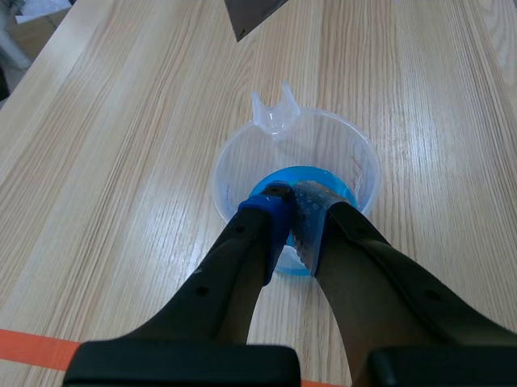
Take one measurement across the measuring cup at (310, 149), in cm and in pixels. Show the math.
True span ≈ 8.5 cm
Endpoints: (219, 154), (372, 146)
Span in the image = √((372 − 219)² + (154 − 146)²) = 153 px
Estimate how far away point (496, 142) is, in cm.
25.7
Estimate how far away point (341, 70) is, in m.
0.329
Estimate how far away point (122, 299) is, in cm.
24.4
